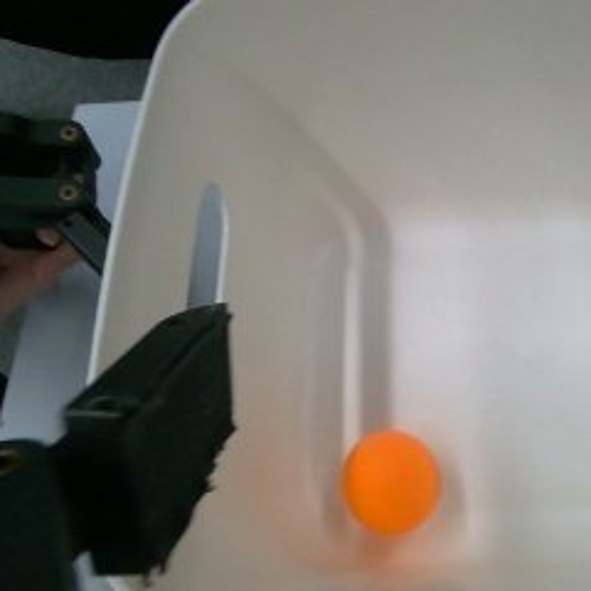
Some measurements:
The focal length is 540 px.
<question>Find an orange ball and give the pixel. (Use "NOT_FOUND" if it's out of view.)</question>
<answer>(390, 481)</answer>
